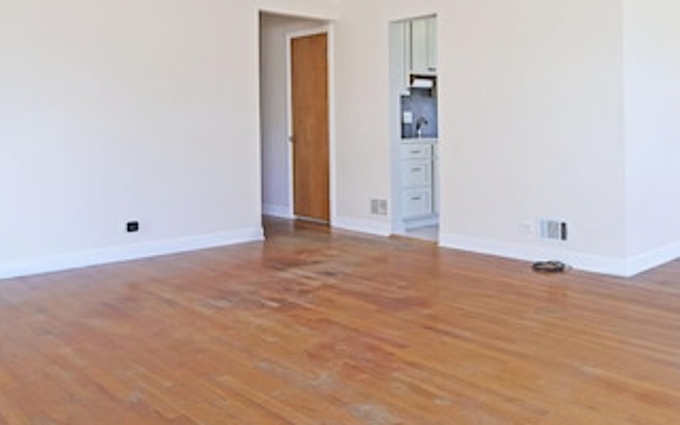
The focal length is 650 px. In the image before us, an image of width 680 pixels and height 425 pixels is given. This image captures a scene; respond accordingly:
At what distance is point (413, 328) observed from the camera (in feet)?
12.5

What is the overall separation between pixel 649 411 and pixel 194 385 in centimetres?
200

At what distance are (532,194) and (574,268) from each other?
2.37 feet

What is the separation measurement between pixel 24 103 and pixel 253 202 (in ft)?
7.11

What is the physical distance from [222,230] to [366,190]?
1521 millimetres

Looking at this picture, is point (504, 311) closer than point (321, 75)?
Yes

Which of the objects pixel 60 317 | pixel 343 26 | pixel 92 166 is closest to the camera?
pixel 60 317

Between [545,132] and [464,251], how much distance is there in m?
1.36

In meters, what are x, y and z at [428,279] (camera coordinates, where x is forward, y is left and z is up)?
(4.92, -0.68, -0.50)

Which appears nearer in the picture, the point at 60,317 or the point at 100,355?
the point at 100,355

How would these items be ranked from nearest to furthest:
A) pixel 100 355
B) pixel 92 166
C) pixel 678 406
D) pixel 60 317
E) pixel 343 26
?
1. pixel 678 406
2. pixel 100 355
3. pixel 60 317
4. pixel 92 166
5. pixel 343 26

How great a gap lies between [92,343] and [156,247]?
2.42 metres

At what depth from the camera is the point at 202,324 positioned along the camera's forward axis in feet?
13.6

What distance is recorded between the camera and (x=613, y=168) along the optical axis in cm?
463

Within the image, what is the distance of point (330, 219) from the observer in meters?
7.63

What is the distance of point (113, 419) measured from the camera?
292cm

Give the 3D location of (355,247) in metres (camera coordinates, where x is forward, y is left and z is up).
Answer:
(6.29, -0.19, -0.32)

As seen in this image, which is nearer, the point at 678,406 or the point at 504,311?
the point at 678,406

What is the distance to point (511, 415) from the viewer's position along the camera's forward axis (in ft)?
8.62

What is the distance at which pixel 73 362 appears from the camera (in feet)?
11.9

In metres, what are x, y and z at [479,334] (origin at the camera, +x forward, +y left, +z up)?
(3.62, -0.79, -0.68)

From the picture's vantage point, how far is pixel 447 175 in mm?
6024

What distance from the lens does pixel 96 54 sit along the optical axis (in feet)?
19.0
